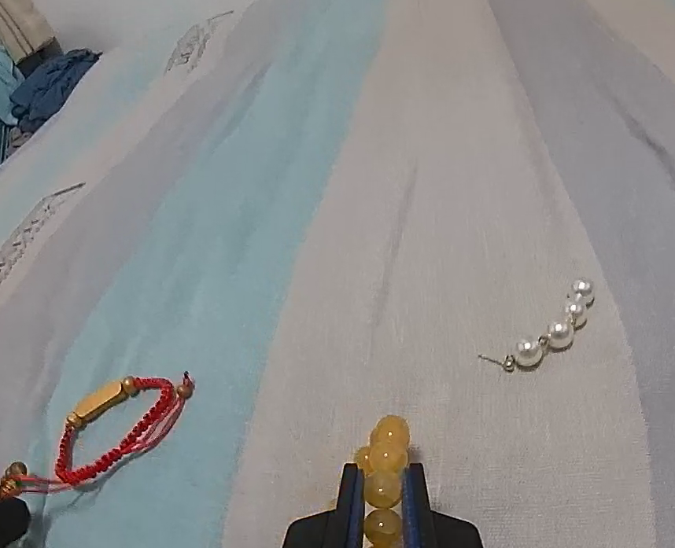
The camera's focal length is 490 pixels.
depth from camera for the spot at pixel column 608, row 252
[A] 12 cm
[B] 20 cm
[C] 32 cm
[B] 20 cm
Which object has the greater depth, the spot at pixel column 580, row 267 or the spot at pixel column 63, row 369?
[A] the spot at pixel column 63, row 369
[B] the spot at pixel column 580, row 267
[A] the spot at pixel column 63, row 369
The spot at pixel column 512, row 133 and the spot at pixel column 305, row 257: which is further from the camera?
[A] the spot at pixel column 305, row 257
[B] the spot at pixel column 512, row 133
[B] the spot at pixel column 512, row 133
